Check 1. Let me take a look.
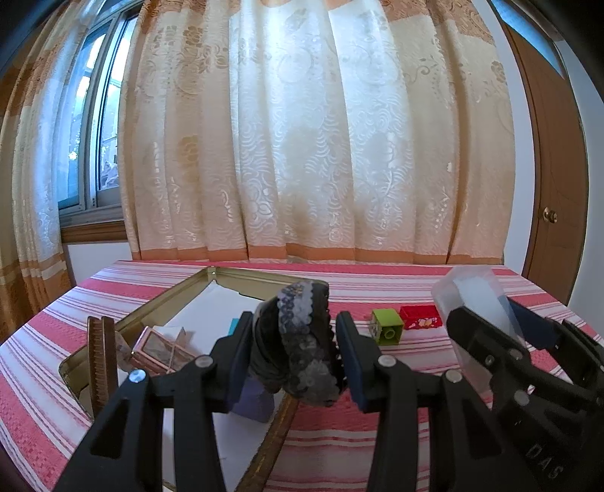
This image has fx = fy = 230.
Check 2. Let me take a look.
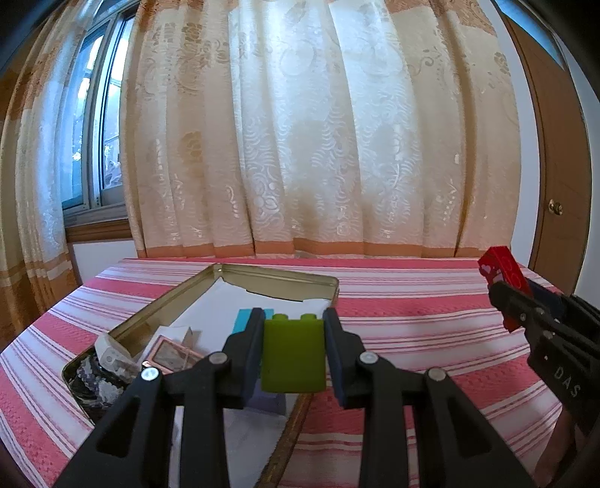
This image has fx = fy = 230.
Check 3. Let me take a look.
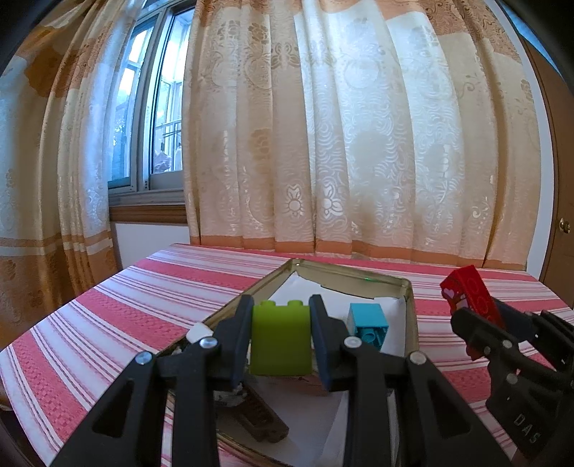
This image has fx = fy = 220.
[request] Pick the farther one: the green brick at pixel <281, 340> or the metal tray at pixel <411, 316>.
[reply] The metal tray.
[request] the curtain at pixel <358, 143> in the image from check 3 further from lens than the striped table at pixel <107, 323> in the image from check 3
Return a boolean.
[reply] True
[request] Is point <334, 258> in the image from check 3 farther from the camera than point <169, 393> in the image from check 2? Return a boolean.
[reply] True
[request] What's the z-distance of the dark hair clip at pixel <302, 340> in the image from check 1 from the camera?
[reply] 4.2 inches.
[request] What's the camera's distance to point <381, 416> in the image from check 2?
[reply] 2.0 inches.
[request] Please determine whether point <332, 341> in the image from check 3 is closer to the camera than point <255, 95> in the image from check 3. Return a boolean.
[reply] True
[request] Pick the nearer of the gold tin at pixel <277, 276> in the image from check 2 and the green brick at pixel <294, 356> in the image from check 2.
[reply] The green brick.
